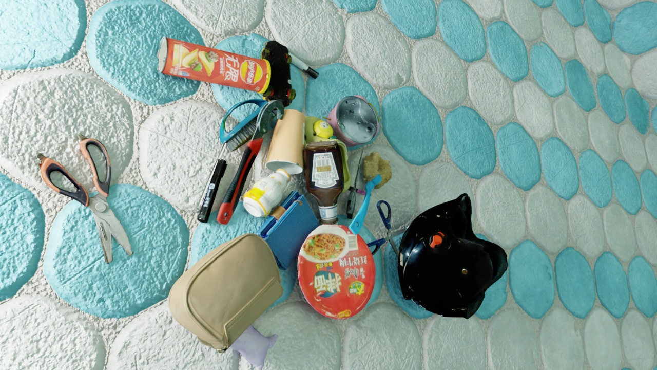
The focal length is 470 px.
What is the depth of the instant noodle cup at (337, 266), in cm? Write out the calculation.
Edges: (336, 224), (337, 319)
Real span across the view: about 19.8 cm
Span in pixels = sqrt((337 - 336)^2 + (319 - 224)^2) = 95 px
Depth = focal length * real span / span in pixels = 470 * 19.8 / 95 = 98.0 cm
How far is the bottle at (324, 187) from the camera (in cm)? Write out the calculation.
Edges: (321, 141), (327, 224)
Real span across the view: about 17.5 cm
Span in pixels = sqrt((327 - 321)^2 + (224 - 141)^2) = 83 px
Depth = focal length * real span / span in pixels = 470 * 17.5 / 83 = 99.1 cm
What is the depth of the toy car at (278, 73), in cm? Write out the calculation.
Edges: (281, 44), (283, 106)
Real span across the view: about 13.7 cm
Span in pixels = sqrt((283 - 281)^2 + (106 - 44)^2) = 62 px
Depth = focal length * real span / span in pixels = 470 * 13.7 / 62 = 103.9 cm
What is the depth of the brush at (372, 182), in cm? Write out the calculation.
Edges: (376, 152), (356, 234)
Real span across the view: about 19.2 cm
Span in pixels = sqrt((376 - 356)^2 + (234 - 152)^2) = 84 px
Depth = focal length * real span / span in pixels = 470 * 19.2 / 84 = 107.4 cm
